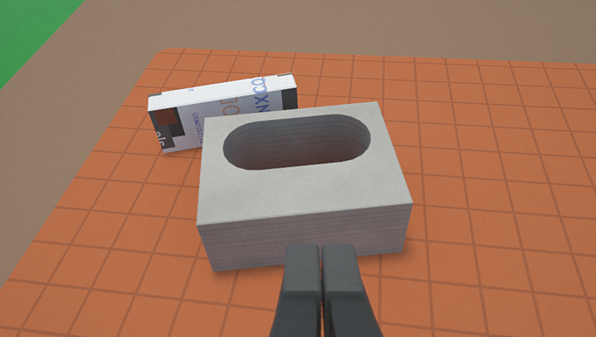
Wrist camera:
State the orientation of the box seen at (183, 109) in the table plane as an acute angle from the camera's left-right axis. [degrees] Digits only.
12
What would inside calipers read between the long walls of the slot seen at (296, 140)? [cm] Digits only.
3.2
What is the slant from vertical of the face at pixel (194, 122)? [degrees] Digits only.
0
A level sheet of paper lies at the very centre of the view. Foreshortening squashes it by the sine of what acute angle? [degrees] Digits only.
47
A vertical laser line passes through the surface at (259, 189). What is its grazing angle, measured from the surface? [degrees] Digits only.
90
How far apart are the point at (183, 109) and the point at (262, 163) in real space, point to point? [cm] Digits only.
4.9
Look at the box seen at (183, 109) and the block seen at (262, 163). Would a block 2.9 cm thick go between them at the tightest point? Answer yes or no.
No.
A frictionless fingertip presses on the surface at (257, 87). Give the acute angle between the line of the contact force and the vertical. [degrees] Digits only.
1
